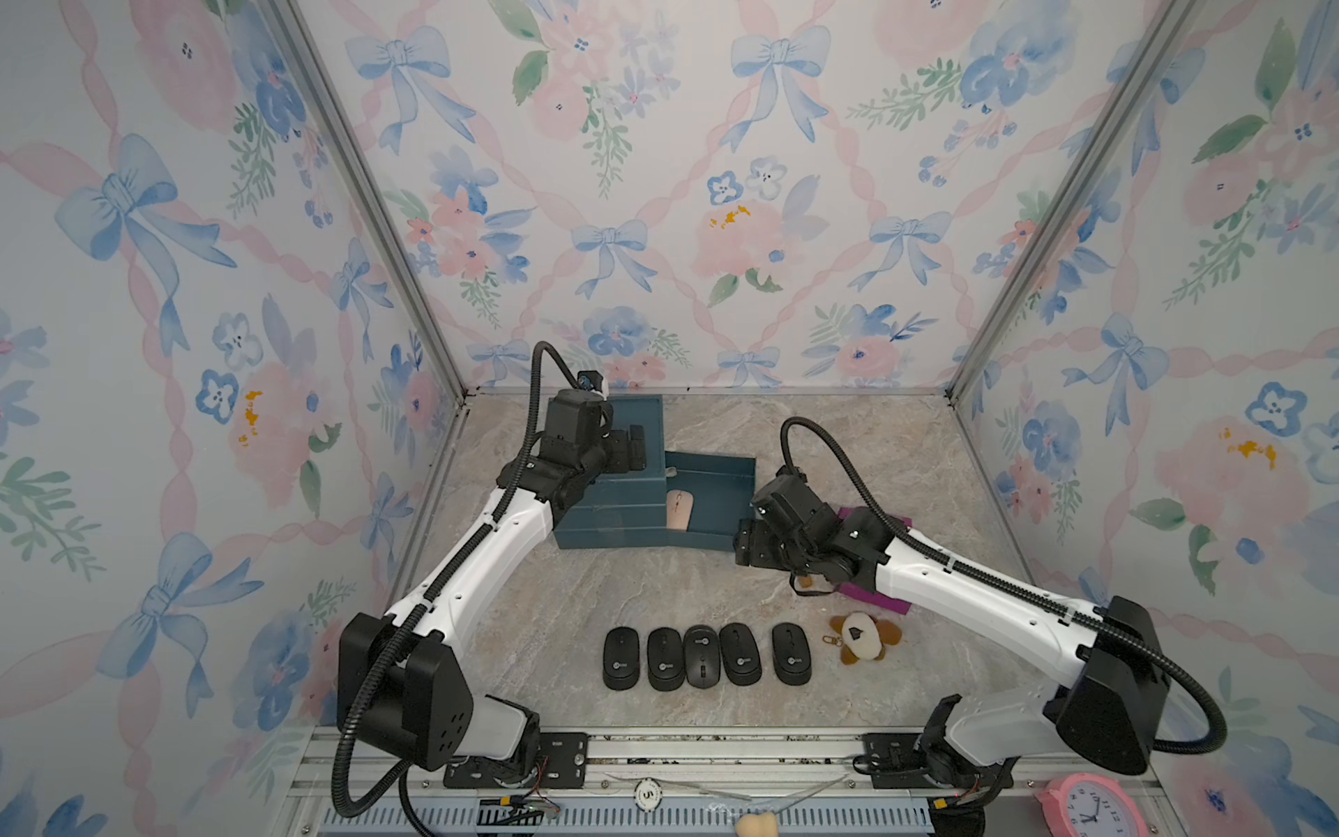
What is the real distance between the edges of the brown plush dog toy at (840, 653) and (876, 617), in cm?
8.4
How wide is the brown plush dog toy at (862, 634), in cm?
8.7
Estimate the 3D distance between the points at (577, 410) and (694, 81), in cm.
56.5
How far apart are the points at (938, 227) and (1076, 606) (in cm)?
75.7
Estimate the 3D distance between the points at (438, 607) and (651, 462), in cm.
42.9
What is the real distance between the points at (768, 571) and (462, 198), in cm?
86.4
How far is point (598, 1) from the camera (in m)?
0.726
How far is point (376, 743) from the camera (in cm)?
43.1
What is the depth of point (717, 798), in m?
0.728
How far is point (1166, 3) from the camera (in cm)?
70.5
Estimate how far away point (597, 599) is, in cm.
92.0
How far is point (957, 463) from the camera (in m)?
1.112
